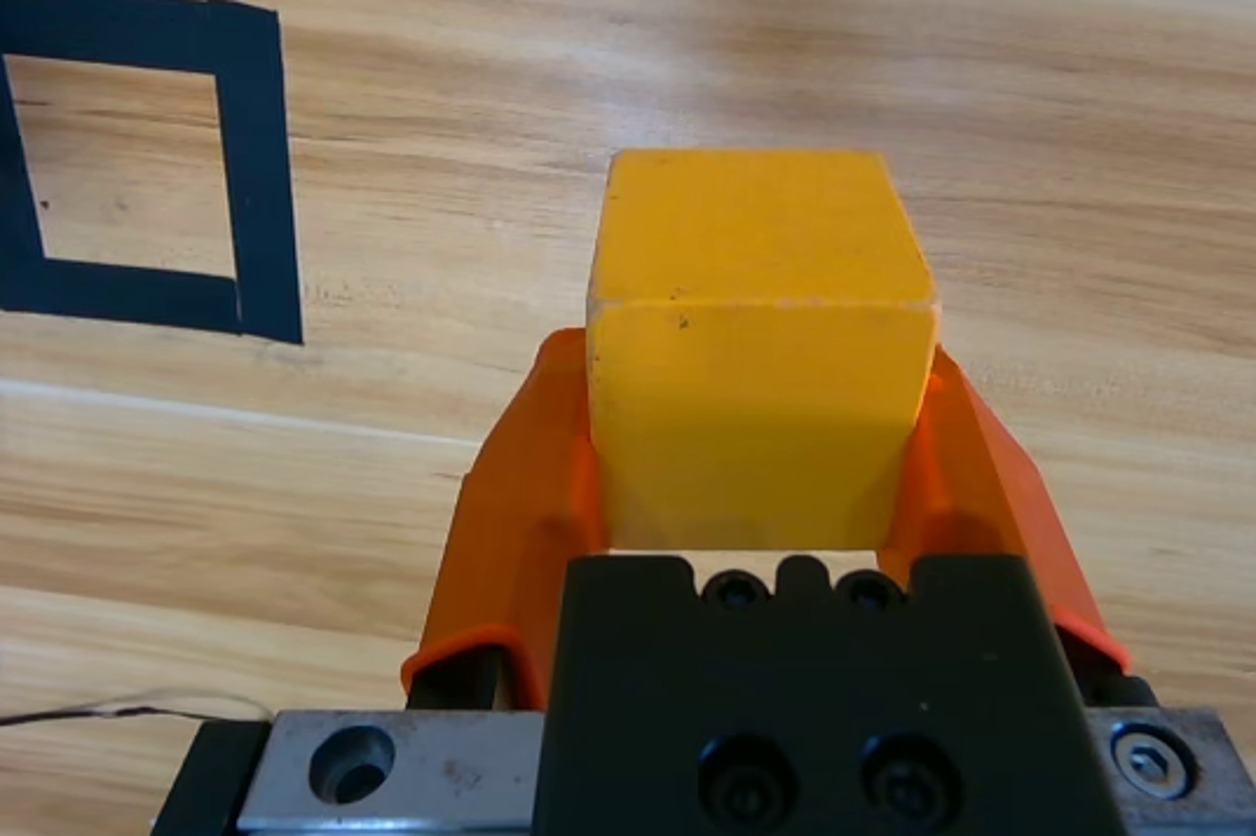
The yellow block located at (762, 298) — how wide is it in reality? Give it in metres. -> roughly 0.039 metres
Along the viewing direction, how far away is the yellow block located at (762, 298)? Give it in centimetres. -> The yellow block located at (762, 298) sits about 10.2 centimetres away.
